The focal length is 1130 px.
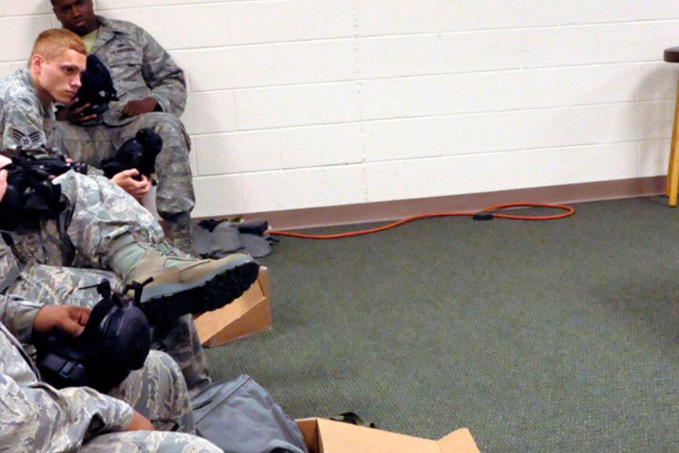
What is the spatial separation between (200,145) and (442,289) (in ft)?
5.69

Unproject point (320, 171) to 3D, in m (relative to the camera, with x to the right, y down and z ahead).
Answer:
(-0.09, -0.28, 5.87)

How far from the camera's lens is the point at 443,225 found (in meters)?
5.72

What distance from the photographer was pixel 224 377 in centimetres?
369

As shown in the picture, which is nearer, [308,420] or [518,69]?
[308,420]

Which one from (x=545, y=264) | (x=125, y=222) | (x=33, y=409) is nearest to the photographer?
(x=33, y=409)

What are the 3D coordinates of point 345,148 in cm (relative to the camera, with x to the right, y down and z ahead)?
(4, -40, 586)

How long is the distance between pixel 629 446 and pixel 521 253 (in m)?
2.17

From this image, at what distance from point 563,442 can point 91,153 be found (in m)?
2.56

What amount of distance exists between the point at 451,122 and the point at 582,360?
2.51m

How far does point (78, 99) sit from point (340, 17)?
1.97 meters

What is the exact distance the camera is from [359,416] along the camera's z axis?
3.29 meters

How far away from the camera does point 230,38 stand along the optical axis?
566cm

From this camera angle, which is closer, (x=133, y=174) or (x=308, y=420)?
(x=308, y=420)

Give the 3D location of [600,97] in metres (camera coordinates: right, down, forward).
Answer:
(1.38, -0.68, 5.97)

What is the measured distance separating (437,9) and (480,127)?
2.11 ft

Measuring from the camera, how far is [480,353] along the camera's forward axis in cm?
376

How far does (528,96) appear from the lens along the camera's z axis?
233 inches

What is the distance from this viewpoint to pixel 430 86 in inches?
230

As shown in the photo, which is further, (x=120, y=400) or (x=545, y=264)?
(x=545, y=264)

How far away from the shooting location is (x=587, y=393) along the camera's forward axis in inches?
131

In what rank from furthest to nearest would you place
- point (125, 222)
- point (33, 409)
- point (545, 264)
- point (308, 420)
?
point (545, 264), point (125, 222), point (308, 420), point (33, 409)

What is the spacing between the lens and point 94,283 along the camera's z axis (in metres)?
3.00
